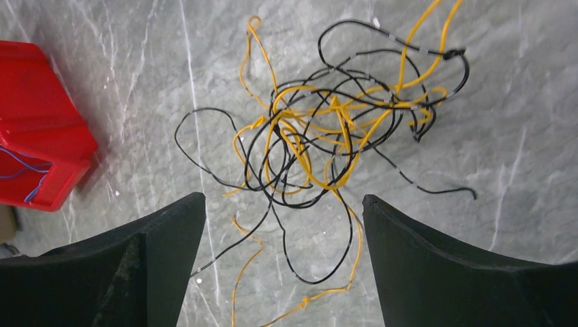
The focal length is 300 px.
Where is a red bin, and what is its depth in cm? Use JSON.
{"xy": [47, 139], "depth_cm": 29.5}
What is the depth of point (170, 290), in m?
0.107
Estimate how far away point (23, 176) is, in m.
0.354
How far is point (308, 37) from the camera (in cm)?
19.7
